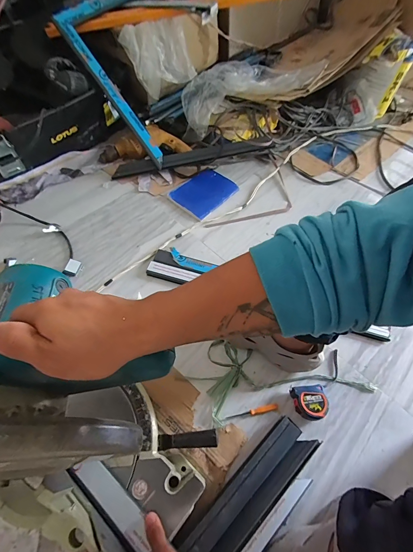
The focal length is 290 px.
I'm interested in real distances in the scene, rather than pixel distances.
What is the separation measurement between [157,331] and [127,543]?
416 millimetres

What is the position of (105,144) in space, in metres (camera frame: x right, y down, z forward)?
(-0.368, -0.481, 1.046)

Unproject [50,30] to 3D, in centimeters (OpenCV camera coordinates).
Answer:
(-48.0, -75.5, 88.2)

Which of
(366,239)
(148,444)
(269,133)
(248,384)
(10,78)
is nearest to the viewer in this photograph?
(366,239)

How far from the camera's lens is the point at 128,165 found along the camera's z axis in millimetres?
971

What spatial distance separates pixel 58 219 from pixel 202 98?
25.21 inches

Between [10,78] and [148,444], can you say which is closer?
[148,444]

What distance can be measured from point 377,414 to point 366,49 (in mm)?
1285

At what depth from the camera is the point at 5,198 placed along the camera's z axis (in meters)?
0.868

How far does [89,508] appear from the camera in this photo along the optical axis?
438 millimetres

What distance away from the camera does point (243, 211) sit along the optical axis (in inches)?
35.88

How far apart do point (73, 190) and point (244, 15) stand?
980 mm

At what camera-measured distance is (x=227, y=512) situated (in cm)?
49.4

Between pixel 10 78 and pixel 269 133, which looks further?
pixel 269 133

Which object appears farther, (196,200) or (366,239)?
(196,200)

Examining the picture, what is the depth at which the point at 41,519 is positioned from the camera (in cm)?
43.7

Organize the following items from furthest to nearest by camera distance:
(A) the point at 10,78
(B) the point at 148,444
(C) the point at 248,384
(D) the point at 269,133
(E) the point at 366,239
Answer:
(D) the point at 269,133 → (A) the point at 10,78 → (C) the point at 248,384 → (B) the point at 148,444 → (E) the point at 366,239

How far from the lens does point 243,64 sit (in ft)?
3.446

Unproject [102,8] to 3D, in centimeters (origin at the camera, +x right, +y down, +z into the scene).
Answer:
(-31.1, -80.2, 86.0)

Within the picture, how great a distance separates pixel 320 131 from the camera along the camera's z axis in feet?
3.770

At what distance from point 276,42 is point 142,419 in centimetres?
154.1

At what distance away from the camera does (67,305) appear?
0.231 metres

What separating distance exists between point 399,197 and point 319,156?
41.08 inches
